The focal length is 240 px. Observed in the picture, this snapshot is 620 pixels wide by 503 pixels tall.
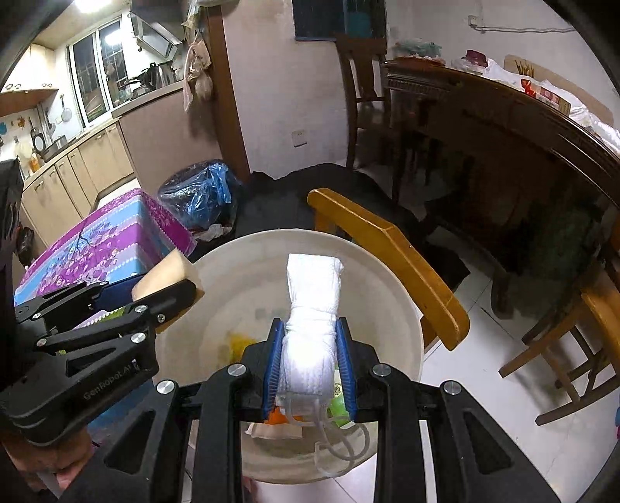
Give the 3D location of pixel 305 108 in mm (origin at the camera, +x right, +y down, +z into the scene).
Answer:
(-22, -824, 1067)

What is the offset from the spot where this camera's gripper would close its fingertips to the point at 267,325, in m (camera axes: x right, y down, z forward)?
(-0.066, 0.060, 0.234)

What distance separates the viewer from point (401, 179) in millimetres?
1135

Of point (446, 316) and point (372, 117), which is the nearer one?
point (446, 316)

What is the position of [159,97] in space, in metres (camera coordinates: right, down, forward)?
(-0.762, -0.851, 0.801)

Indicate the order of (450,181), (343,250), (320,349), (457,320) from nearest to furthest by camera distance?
(320,349) → (457,320) → (343,250) → (450,181)

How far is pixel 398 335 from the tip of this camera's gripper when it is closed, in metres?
0.117

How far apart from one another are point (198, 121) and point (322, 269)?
1346 millimetres

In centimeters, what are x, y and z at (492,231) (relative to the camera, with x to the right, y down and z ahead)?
(73.5, -13.2, 74.2)

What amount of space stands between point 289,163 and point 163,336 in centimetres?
122.7

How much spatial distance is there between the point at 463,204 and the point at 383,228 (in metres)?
0.880

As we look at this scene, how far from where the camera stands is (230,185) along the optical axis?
0.943 metres

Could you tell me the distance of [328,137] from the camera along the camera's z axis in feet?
4.167

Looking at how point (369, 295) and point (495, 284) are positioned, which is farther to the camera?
point (495, 284)

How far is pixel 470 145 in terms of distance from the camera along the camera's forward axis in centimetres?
44.1

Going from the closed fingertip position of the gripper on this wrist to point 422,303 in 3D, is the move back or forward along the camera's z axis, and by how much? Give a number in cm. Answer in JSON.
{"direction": "forward", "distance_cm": 7.6}

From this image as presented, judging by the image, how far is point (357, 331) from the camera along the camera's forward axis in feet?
0.955

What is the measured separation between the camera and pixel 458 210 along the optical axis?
33.36 inches

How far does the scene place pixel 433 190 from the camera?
49.95 inches

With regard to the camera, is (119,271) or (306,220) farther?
(306,220)

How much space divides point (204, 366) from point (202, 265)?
0.129 metres

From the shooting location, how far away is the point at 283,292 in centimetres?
32.5

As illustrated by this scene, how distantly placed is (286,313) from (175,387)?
0.291 metres

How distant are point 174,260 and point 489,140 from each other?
0.641m

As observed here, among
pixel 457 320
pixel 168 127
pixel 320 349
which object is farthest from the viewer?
pixel 168 127

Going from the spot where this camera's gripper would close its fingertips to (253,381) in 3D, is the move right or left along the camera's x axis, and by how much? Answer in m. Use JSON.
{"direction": "left", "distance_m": 0.021}

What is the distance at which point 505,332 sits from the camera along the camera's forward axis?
25.95 inches
